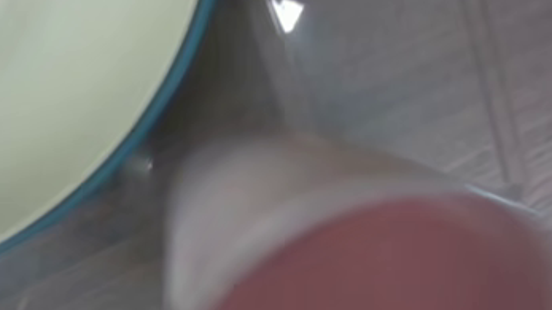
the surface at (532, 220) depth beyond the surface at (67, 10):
0.108 metres
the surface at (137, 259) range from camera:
0.198 metres
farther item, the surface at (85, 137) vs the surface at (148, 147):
the surface at (148, 147)
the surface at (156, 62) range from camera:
0.130 metres
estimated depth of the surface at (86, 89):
0.140 metres
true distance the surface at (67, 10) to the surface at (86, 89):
0.027 metres
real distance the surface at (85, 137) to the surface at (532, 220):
0.207 metres
